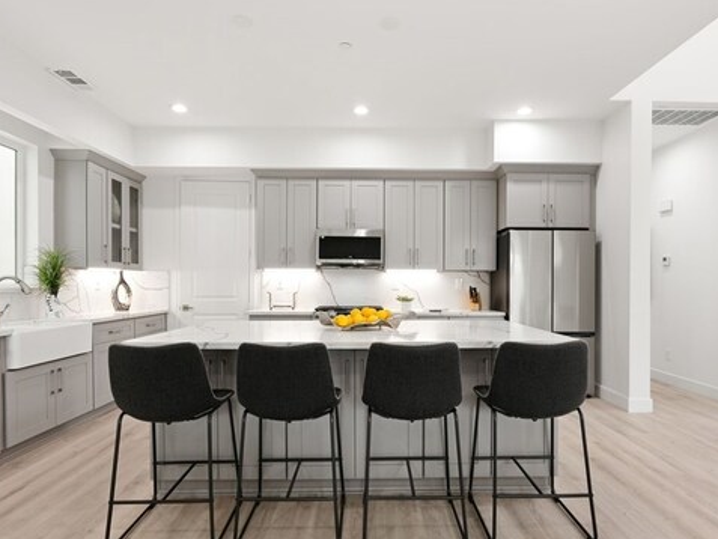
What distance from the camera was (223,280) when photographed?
590 cm

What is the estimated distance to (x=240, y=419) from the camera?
2698mm

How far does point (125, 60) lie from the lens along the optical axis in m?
3.73

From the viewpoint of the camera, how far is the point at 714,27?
461cm

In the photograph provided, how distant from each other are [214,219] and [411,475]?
4.31m

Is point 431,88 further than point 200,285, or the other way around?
point 200,285

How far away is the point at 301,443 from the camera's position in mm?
2700

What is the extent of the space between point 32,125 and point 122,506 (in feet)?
11.6

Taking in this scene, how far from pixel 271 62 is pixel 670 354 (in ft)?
18.3

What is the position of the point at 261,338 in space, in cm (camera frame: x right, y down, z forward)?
(-52, 37, 253)

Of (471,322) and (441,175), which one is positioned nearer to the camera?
(471,322)

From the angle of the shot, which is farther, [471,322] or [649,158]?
[649,158]

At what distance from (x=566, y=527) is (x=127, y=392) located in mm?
2263

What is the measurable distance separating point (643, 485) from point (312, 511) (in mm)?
2039

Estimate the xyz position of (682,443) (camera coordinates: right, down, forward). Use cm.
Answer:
(253, 136, 355)

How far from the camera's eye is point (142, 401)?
85.0 inches

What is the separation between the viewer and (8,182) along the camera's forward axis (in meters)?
4.50

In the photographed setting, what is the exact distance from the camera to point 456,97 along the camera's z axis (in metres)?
4.37

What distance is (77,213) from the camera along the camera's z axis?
15.7 feet

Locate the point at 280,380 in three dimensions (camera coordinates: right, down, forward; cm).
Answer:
(-36, 51, 216)

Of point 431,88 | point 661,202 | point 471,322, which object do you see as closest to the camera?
point 471,322

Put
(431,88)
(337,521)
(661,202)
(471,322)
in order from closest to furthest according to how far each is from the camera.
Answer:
(337,521), (471,322), (431,88), (661,202)

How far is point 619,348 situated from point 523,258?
51.6 inches
